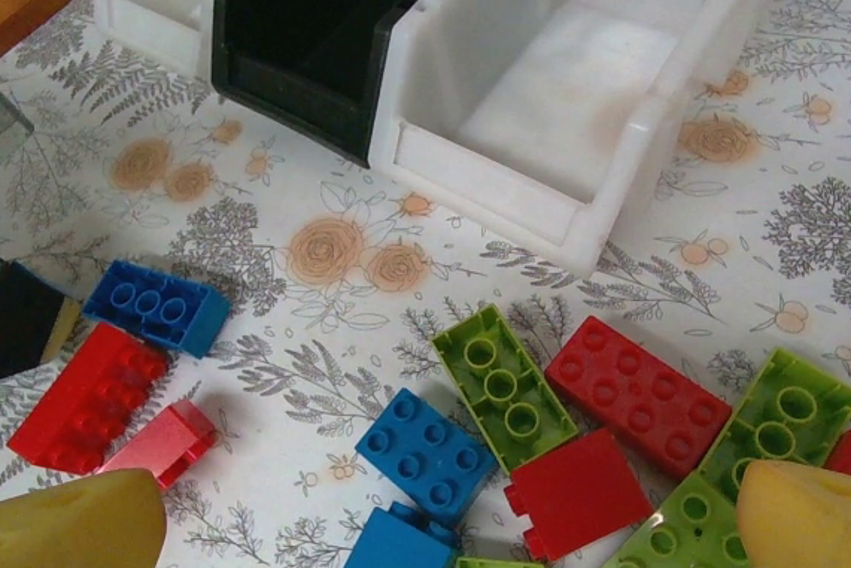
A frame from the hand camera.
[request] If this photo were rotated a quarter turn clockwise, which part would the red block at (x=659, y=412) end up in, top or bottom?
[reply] Bottom
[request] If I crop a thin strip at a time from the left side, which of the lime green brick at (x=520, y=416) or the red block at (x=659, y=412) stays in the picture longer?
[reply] The red block
